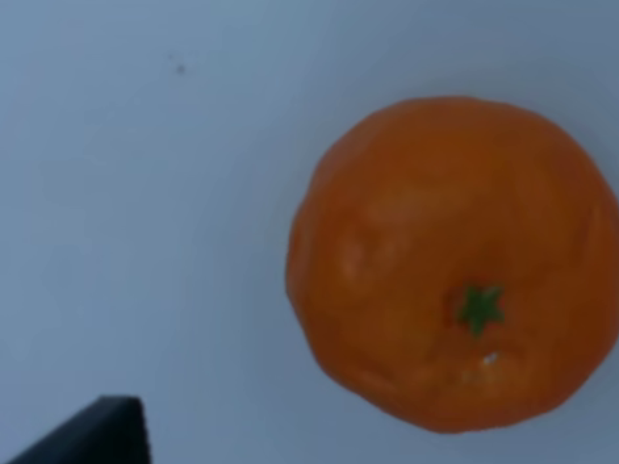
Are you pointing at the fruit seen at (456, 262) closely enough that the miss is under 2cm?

Yes.

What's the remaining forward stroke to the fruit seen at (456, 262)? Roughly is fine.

Approx. 5cm.

